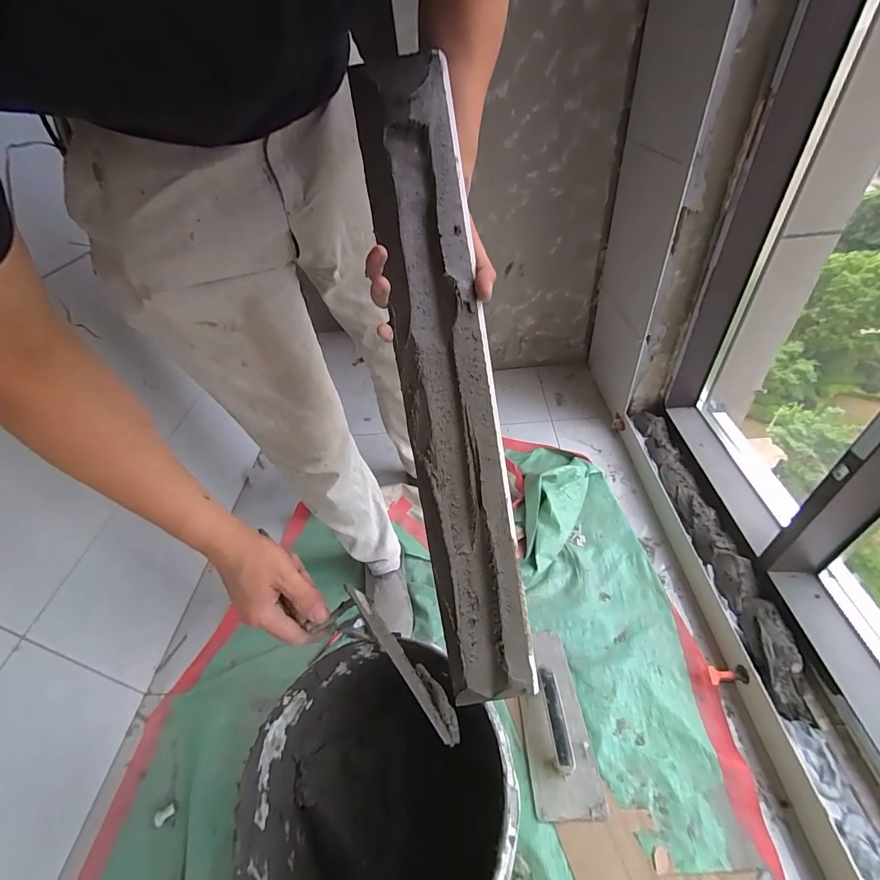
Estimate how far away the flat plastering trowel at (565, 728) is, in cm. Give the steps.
Endpoints: (540, 632), (572, 822)
Actual size ≈ 35.6 cm
Size in pixels = √((572 - 540)² + (822 - 632)²) = 193 px
Focal length ≈ 400 px
Distance = focal length · actual size / size in pixels = 400 · 35.6 / 193 = 73.8 cm
